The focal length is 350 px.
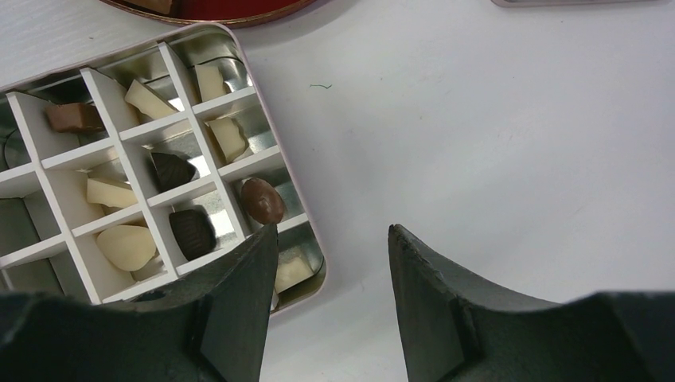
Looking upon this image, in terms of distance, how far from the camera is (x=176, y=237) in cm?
22.1

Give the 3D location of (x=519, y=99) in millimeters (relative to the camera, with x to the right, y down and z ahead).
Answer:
(154, -78, 287)

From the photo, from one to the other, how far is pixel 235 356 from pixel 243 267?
2.2 cm

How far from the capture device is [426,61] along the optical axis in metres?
0.279

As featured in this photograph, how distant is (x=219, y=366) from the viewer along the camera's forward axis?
0.075 m

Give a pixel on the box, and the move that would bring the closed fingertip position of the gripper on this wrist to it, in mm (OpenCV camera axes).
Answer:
(79, 153), offset (-148, -40, 50)

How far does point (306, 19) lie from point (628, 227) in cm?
32.4

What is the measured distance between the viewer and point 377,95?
273 millimetres

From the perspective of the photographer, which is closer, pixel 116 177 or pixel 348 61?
pixel 116 177

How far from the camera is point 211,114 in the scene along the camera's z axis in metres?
0.218

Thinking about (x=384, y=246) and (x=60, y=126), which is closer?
(x=60, y=126)

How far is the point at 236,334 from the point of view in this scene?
0.285 feet

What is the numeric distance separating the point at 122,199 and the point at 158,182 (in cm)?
2.6

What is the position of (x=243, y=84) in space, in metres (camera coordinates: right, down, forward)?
(-0.069, -0.081, 0.259)

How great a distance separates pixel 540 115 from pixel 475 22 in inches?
3.77

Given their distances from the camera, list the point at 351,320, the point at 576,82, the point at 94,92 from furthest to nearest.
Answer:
the point at 576,82 > the point at 351,320 > the point at 94,92

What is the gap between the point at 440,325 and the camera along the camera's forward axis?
0.249ft

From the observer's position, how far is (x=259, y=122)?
0.241 metres
